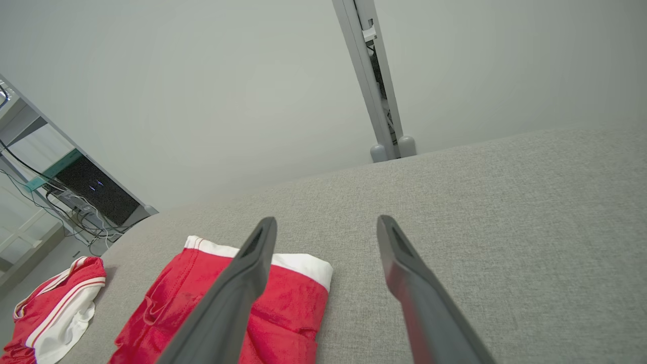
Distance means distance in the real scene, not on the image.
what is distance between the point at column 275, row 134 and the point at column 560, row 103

63 cm

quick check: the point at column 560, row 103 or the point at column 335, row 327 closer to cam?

The point at column 335, row 327

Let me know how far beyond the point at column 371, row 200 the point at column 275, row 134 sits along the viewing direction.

36 cm

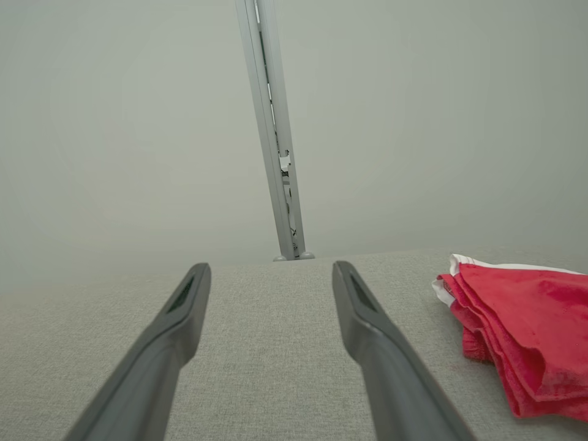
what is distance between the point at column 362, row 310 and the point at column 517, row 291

23 cm

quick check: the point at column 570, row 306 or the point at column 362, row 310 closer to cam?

The point at column 362, row 310

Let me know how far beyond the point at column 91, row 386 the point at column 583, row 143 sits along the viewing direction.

39 cm

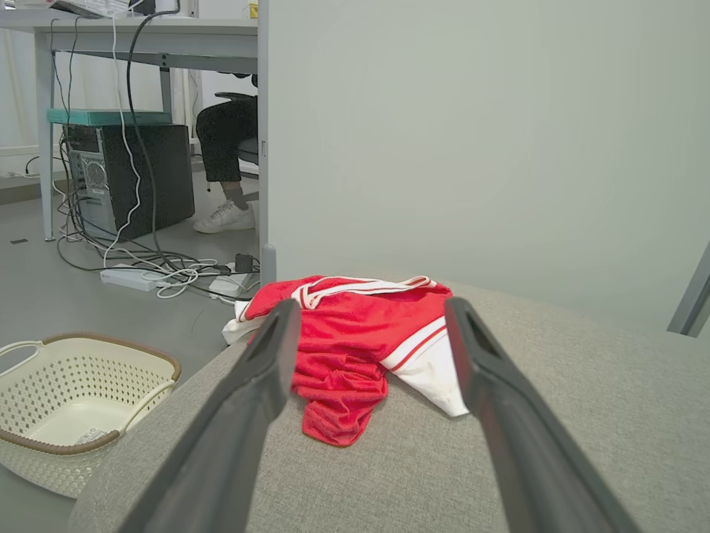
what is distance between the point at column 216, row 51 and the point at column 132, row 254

90 cm

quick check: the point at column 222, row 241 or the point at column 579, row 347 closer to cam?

The point at column 579, row 347

